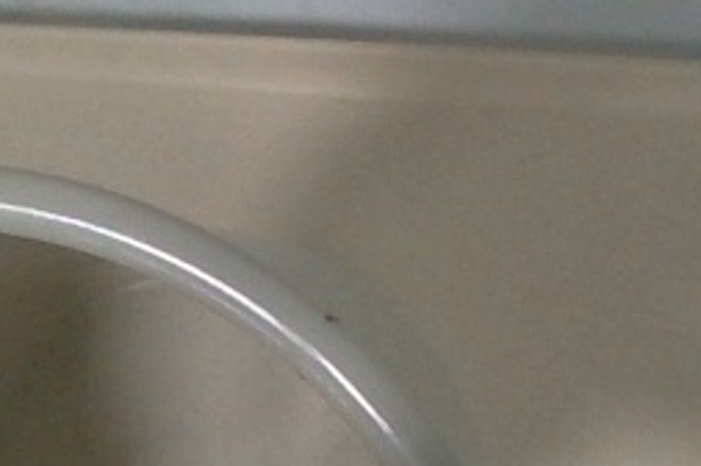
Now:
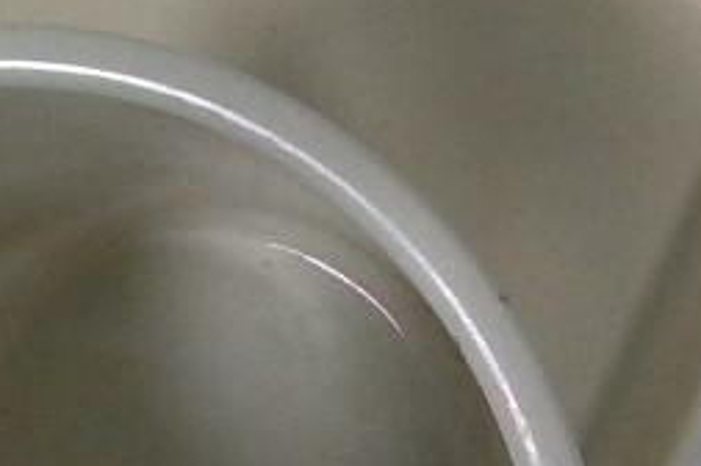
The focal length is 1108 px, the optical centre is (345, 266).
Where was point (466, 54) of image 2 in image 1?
[631, 219]
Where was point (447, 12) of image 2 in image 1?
[607, 194]
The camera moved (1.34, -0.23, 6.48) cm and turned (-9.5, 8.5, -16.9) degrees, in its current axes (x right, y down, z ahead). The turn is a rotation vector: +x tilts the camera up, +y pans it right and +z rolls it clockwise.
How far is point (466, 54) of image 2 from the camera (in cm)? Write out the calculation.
Same point in image 1: (631, 219)
Lens distortion: small
With the camera's turn undone = (631, 219) rotated by (9.5, -8.5, 16.9) degrees = (494, 99)
Disparity in y = 99 - 54 = 45 px
Pixels from centre = 99 - 266 = -167 px
Depth = (focal length · move down - pixels from centre · move ahead) / disparity = (1108 · (-0.23) - (-167) · 6.48) / 45 = (-254.84 - (-1082.16)) / 45 = 827.32 / 45 = 18.4 cm
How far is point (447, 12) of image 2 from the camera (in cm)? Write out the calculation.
Same point in image 1: (607, 194)
Lens distortion: small
With the camera's turn undone = (607, 194) rotated by (9.5, -8.5, 16.9) degrees = (480, 68)
Disparity in y = 68 - 12 = 56 px
Pixels from centre = 68 - 266 = -198 px
Depth = (focal length · move down - pixels from centre · move ahead) / disparity = (1108 · (-0.23) - (-198) · 6.48) / 56 = (-254.84 - (-1283.04)) / 56 = 1028.2 / 56 = 18.4 cm
